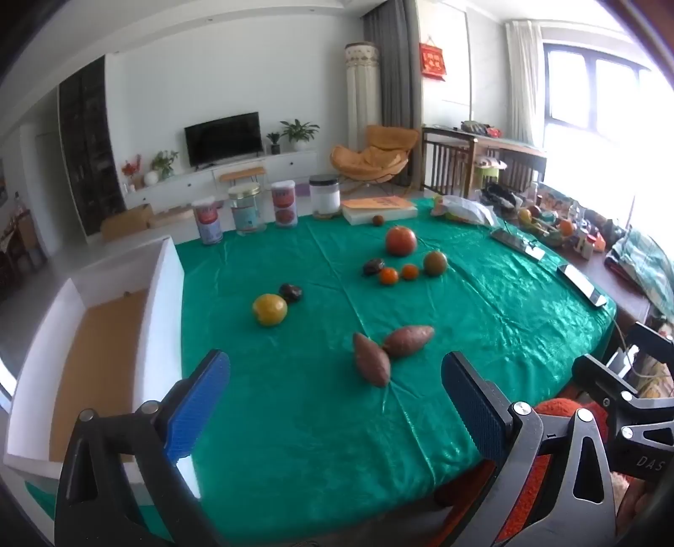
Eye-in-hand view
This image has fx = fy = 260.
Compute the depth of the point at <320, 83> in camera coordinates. ~240.3 centimeters
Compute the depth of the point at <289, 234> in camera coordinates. ~65.3 centimeters
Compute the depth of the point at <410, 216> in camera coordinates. ~71.1 centimeters
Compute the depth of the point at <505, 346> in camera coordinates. ~32.3 centimeters
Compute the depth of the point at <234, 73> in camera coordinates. ~205.6 centimeters
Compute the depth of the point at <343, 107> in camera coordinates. ~264.0 centimeters
